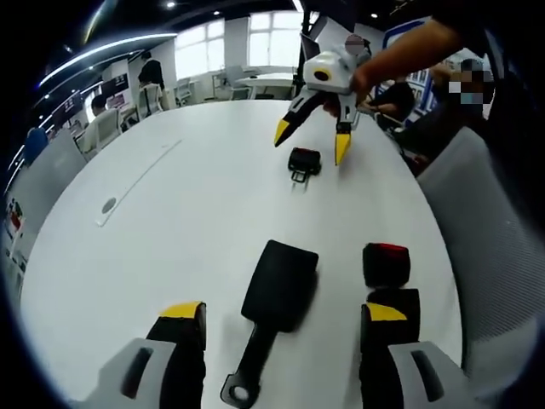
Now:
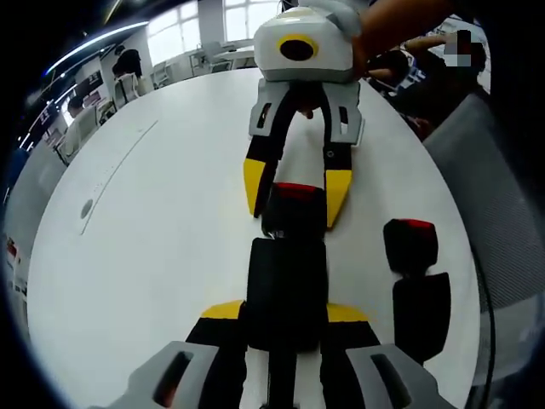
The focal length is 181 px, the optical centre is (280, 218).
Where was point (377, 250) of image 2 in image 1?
[357, 269]
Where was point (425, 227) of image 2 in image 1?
[399, 251]
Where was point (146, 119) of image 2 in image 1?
[171, 136]
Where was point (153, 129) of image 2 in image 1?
[178, 146]
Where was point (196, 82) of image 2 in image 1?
[219, 106]
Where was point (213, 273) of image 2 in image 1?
[220, 272]
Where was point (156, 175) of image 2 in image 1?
[179, 189]
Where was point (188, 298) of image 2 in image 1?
[197, 290]
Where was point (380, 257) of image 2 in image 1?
[358, 275]
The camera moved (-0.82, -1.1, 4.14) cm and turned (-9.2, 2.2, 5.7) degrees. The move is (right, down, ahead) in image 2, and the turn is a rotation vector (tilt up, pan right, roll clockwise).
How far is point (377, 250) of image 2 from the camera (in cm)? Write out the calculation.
Same point in image 1: (357, 269)
Lens distortion: too large to triangulate
Depth ~ 14.4 cm
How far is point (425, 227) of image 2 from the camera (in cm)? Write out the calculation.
Same point in image 1: (399, 251)
Lens distortion: too large to triangulate
Depth ~ 12.1 cm
